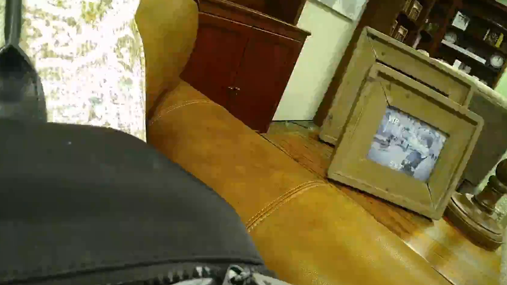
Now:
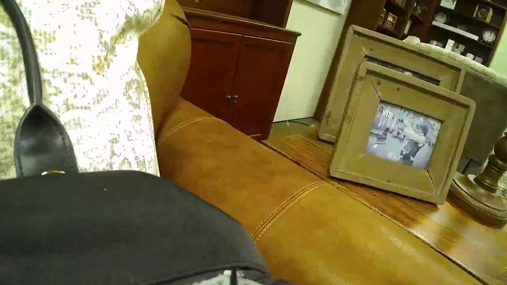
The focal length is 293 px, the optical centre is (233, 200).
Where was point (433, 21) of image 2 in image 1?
[442, 40]
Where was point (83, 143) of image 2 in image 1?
[59, 98]
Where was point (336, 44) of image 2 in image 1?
[345, 50]
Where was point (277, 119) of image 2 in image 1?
[277, 118]
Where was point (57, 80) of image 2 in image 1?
[39, 22]
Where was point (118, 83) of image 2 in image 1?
[109, 37]
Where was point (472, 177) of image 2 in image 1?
[470, 196]
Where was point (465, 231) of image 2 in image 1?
[459, 249]
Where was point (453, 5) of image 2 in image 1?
[464, 26]
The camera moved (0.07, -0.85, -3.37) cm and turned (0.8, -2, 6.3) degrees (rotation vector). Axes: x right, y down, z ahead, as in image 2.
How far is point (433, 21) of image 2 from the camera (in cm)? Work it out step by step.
Same point in image 1: (442, 40)
Lens distortion: too large to triangulate
Estimated depth ≈ 328.0 cm
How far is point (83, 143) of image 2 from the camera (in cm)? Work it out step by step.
Same point in image 1: (59, 98)
Lens distortion: too large to triangulate
Estimated depth ≈ 22.4 cm
